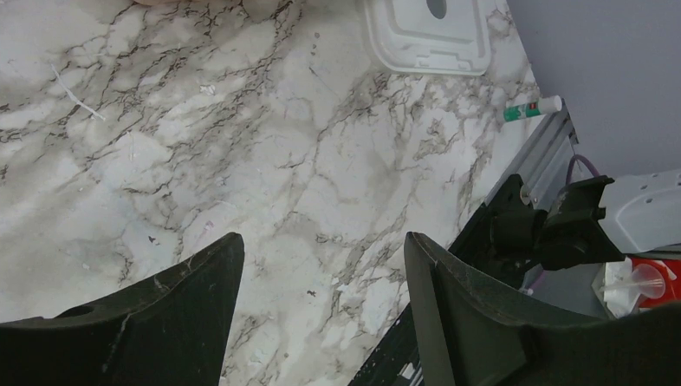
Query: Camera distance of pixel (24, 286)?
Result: 8.2 in
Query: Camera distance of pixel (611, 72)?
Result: 22.1 in
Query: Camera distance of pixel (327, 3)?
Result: 13.9 in
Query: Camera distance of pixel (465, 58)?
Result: 18.3 in
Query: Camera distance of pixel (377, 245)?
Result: 14.6 in
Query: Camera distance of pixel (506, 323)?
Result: 2.5 in
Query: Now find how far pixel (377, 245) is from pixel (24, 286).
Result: 10.5 in
